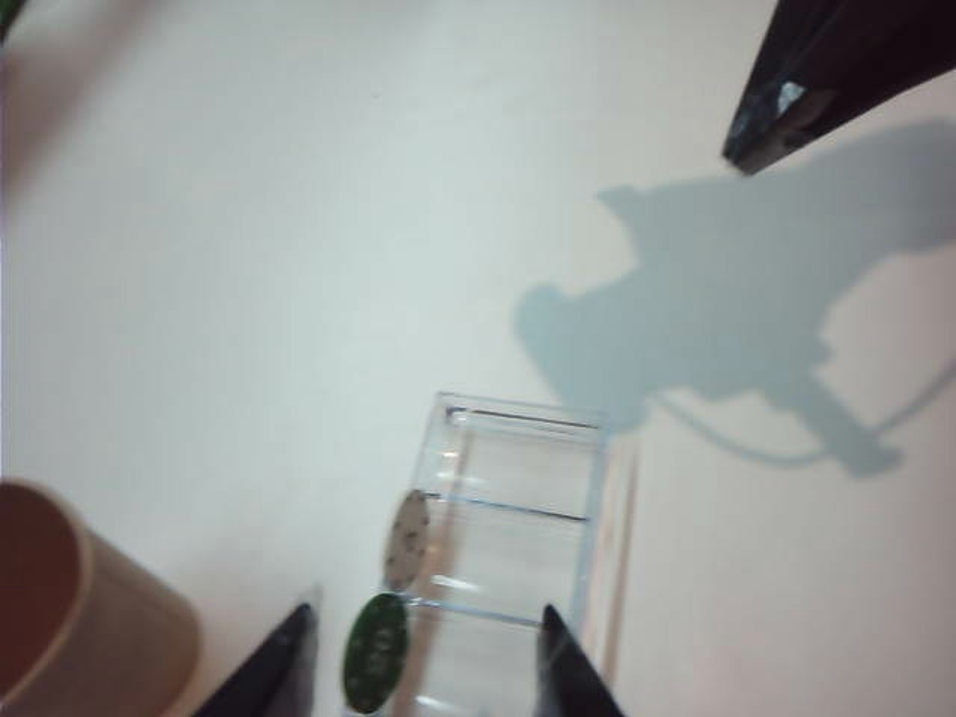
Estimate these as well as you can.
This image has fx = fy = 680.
In standard pixel coordinates, does the green chip @ x=377, y=646 have a smaller x-coordinate than the tan paper cup @ x=97, y=638?
a: yes
b: no
b
Does nudging the green chip @ x=377, y=646 on its left side, as the camera sees it, move it closer or farther, relative to the tan paper cup @ x=97, y=638?
a: farther
b: closer
a
